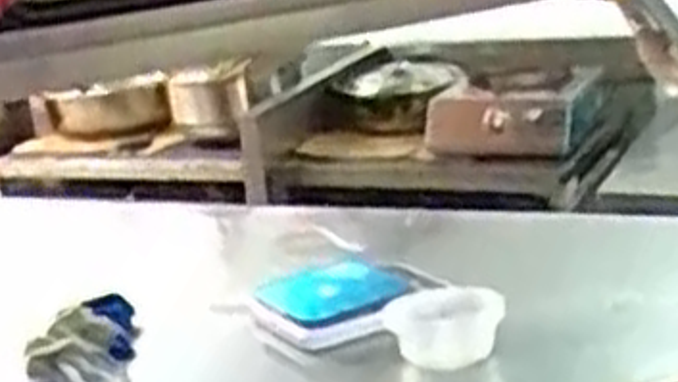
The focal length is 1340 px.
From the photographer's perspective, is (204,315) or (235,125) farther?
(235,125)

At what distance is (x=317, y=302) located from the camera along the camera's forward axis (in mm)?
1446

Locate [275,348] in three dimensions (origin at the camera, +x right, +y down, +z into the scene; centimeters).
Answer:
(-6.8, 17.0, 145.1)

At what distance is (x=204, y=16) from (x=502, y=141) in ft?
5.01

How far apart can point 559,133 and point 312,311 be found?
1267 mm

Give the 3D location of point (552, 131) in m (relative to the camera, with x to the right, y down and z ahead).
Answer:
(0.421, -0.118, 2.639)

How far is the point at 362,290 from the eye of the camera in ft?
4.76

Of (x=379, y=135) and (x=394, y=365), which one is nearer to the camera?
(x=394, y=365)

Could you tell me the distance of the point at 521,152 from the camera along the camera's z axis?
2.68 meters

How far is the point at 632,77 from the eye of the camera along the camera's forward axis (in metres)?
2.84

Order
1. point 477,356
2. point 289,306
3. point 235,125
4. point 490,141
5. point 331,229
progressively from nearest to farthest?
1. point 477,356
2. point 289,306
3. point 331,229
4. point 490,141
5. point 235,125

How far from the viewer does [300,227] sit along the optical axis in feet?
7.46

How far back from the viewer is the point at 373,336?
1.38 metres

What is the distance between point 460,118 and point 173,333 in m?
1.39

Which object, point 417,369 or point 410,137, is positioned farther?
point 410,137

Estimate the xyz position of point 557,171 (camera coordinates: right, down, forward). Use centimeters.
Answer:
(43.3, -3.8, 264.6)

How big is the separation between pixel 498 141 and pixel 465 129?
0.09 m

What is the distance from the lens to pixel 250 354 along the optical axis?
4.870 feet

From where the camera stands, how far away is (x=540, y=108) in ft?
8.65

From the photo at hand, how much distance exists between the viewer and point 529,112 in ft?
8.85

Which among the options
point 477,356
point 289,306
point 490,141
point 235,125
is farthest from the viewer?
point 235,125

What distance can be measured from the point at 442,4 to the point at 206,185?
1.81 m

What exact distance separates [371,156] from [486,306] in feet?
5.30
